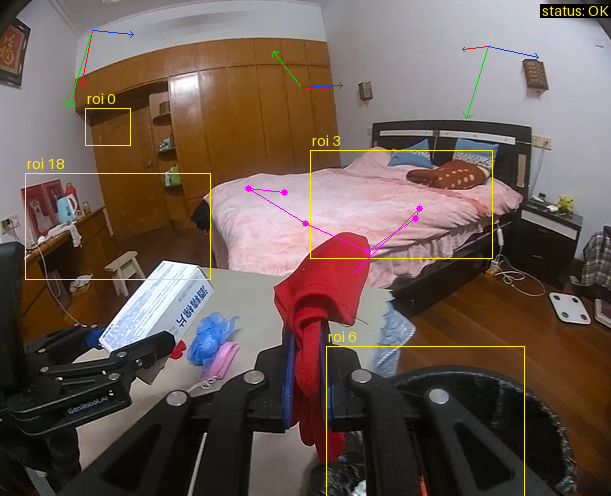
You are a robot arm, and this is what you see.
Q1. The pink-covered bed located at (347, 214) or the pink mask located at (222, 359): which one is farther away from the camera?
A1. The pink-covered bed

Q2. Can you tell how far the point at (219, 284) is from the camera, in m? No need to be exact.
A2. About 0.6m

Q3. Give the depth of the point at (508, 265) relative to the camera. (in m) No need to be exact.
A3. About 1.4m

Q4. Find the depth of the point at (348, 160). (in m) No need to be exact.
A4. About 3.6m

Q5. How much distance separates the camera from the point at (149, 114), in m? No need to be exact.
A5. About 2.7m

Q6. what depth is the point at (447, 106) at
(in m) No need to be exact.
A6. About 1.8m

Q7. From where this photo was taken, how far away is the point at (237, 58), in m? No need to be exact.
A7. About 2.6m

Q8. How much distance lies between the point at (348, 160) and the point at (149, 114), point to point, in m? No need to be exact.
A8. About 3.0m

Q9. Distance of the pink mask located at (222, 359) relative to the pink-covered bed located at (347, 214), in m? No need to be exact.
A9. About 0.7m

